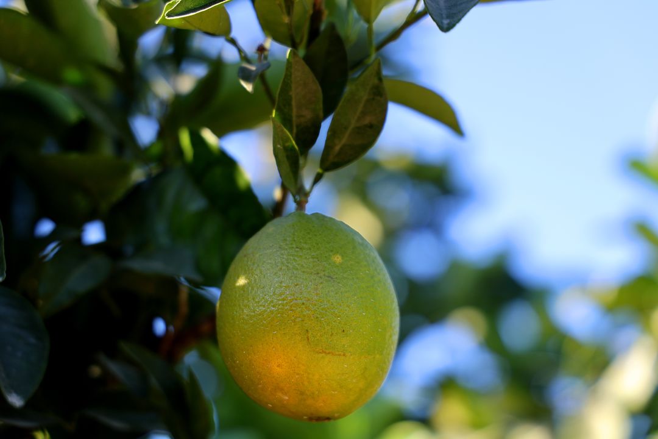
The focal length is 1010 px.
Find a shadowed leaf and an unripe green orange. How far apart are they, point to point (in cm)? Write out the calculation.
Shadowed leaf: at (356, 120), depth ≈ 41.2 cm
Unripe green orange: at (307, 318), depth ≈ 37.5 cm
Gap in the image plane ≈ 8.0 cm
Depth gap = 41.2 - 37.5 = 3.7 cm
Distance = √(gap in the image plane² + depth gap²) = √(8.0² + 3.7²) = 8.8 cm
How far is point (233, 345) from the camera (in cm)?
38.9
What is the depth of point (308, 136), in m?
0.419
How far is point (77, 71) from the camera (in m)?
0.562
